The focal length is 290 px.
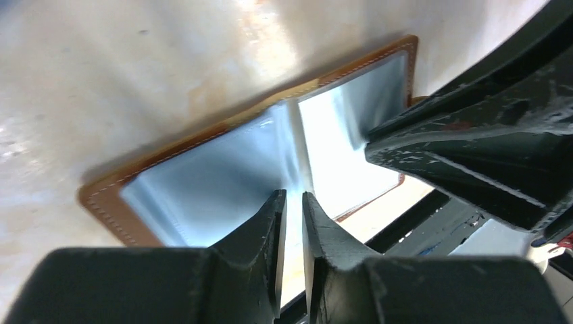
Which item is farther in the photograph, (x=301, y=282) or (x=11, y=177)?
(x=301, y=282)

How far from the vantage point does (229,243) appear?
81mm

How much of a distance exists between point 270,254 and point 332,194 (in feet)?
0.329

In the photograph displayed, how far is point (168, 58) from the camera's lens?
97mm

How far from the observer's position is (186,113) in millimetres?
110

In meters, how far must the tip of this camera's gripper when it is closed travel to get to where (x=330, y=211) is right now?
0.046

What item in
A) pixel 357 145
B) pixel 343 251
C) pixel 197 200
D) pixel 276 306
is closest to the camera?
pixel 343 251

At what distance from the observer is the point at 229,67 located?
0.109m

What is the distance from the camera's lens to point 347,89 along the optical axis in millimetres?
138

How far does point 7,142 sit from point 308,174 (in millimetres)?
119

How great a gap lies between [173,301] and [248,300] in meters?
0.025

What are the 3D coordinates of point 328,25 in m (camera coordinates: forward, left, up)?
(0.120, -0.015, 0.056)

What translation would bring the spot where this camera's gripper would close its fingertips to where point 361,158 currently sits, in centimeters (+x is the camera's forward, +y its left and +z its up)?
(2.4, -4.2, 2.1)

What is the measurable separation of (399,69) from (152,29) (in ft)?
0.373

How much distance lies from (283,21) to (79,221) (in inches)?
4.32

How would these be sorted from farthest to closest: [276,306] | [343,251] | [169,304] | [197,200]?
[197,200] > [276,306] > [343,251] > [169,304]

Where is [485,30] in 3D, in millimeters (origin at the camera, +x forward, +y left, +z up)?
(173, -116, 79)

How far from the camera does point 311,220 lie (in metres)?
0.102

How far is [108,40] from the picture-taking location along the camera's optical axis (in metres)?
0.086

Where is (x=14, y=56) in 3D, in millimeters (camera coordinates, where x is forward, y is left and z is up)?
(78, 75, 29)

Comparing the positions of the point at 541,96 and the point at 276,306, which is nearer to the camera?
the point at 541,96

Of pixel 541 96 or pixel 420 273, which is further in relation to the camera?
pixel 541 96

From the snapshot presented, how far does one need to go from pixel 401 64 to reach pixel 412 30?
1.7 cm

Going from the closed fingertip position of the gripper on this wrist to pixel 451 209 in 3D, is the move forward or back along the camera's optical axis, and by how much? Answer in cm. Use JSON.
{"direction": "forward", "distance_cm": 14.5}

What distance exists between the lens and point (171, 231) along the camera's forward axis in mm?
130

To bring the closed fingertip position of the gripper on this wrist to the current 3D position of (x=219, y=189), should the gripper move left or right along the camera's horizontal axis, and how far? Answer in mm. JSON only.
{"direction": "left", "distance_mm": 33}

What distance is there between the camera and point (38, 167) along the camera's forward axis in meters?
0.095
